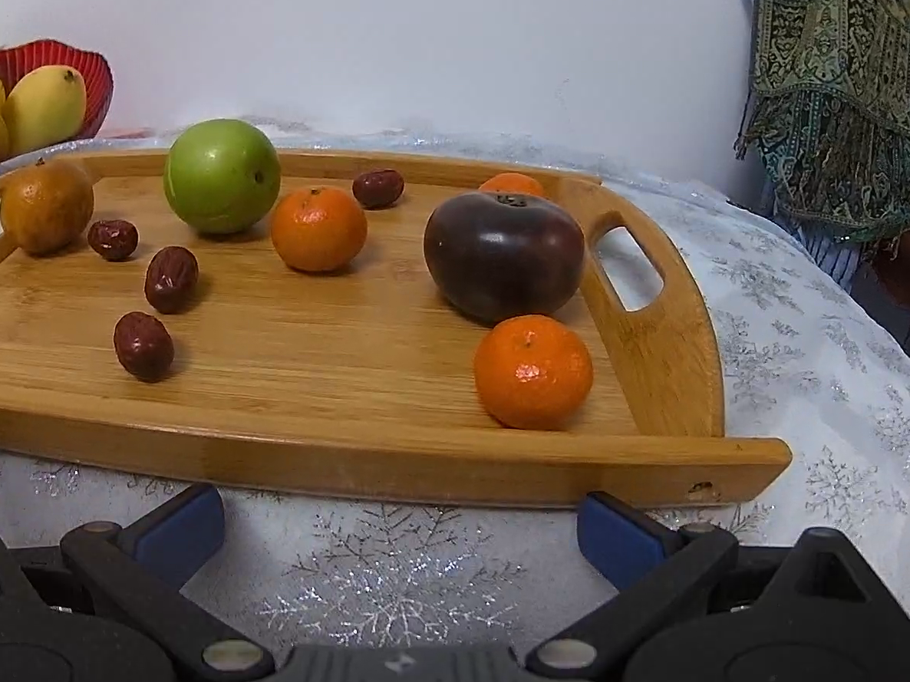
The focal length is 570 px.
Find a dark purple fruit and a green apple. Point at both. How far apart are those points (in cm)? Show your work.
Dark purple fruit: at (505, 257), depth ≈ 20.6 cm
Green apple: at (223, 170), depth ≈ 24.6 cm
Offset in the image plane ≈ 13.0 cm
Depth offset = 24.6 - 20.6 = 4.0 cm
Total distance = sqrt(offset in the image plane^2 + depth offset^2) = sqrt(13.0^2 + 4.0^2) = 13.6 cm
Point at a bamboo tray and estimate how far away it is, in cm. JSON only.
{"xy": [317, 385], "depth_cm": 19.4}
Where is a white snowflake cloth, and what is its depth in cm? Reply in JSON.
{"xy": [888, 468], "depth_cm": 18.7}
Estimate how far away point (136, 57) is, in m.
0.57
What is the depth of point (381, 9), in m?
0.55
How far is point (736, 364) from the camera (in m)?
0.24
